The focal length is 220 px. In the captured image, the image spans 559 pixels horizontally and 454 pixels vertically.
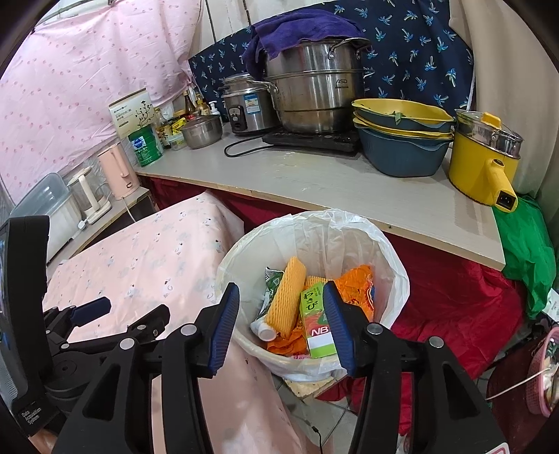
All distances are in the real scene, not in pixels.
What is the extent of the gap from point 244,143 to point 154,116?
0.540 meters

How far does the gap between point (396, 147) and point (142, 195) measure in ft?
2.903

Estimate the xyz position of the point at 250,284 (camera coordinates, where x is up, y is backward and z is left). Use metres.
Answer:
(-0.085, -0.359, 0.052)

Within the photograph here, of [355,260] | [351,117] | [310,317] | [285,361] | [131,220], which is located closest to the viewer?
[285,361]

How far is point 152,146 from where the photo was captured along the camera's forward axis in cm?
83.2

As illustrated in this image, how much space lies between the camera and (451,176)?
351mm

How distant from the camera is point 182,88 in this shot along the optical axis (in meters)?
1.027

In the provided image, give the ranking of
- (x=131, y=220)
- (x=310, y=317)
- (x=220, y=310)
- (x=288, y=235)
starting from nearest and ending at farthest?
(x=220, y=310)
(x=310, y=317)
(x=288, y=235)
(x=131, y=220)

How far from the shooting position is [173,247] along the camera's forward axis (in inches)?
15.40

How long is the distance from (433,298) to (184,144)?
1.143 meters

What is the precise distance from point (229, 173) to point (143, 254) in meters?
0.289

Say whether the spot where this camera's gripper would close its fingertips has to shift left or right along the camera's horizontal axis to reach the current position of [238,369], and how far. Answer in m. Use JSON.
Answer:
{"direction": "left", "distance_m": 0.049}

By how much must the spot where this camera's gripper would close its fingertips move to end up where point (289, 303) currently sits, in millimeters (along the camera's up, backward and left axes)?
(-70, -195, -12)

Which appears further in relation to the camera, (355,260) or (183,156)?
(183,156)

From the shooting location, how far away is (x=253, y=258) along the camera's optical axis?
1.183ft

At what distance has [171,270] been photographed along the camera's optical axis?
342 millimetres

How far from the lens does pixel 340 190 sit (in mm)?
388

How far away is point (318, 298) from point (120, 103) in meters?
1.090

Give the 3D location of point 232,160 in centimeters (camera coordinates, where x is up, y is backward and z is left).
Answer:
(22.1, -60.4, 14.3)

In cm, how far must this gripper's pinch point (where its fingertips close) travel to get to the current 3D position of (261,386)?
16.5

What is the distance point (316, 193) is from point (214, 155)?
453mm

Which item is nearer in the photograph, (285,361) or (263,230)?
(285,361)

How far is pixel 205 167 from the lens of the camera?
608 mm

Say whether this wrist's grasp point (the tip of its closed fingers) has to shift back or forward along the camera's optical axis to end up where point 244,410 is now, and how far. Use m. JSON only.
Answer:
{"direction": "forward", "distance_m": 0.038}

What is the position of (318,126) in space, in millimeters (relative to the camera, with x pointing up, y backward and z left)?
(283, -513, -98)

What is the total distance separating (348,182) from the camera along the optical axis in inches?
15.93

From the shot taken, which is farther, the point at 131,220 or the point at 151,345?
the point at 131,220
